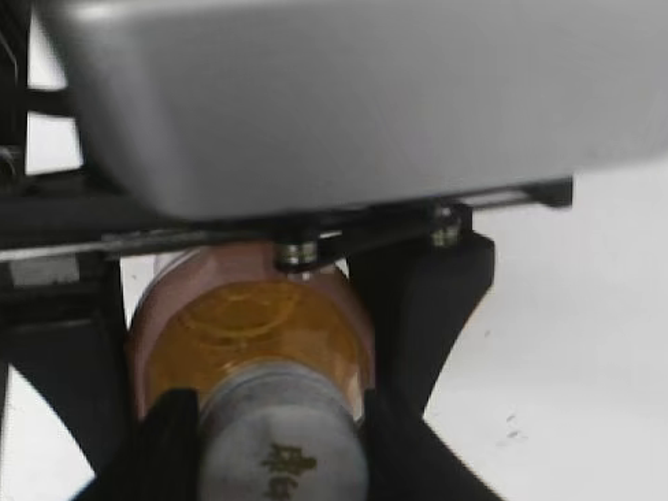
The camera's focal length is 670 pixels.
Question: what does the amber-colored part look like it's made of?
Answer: clear glass or plastic, maybe with amber liquid inside

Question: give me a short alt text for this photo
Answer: close-up from a wrist camera of black gripper fingers holding an object with a pale round top over a white surface.

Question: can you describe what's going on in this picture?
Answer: a black gripper is closed around something with a round, pale grey top that has gold-colored characters on it. behind it there's a rounded amber and pinkish area, and a smooth grey part of the device fills the top of the view. the surface around it is plain white with a few small dark specks.

